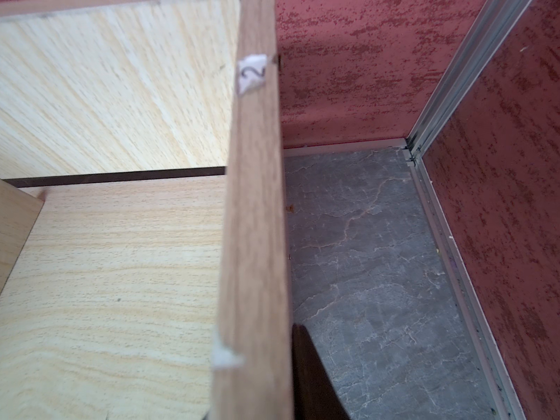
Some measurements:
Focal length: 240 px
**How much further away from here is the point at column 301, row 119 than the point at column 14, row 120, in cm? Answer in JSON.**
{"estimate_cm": 34.9}

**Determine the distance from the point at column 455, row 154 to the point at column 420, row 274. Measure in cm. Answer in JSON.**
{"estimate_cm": 21.7}

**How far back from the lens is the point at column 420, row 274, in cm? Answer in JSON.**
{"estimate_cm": 38.8}

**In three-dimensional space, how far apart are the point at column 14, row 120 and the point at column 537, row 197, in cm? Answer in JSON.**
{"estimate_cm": 49.7}

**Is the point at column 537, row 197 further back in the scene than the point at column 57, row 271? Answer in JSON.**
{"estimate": true}

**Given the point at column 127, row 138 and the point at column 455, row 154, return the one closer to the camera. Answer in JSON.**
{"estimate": "point at column 127, row 138"}

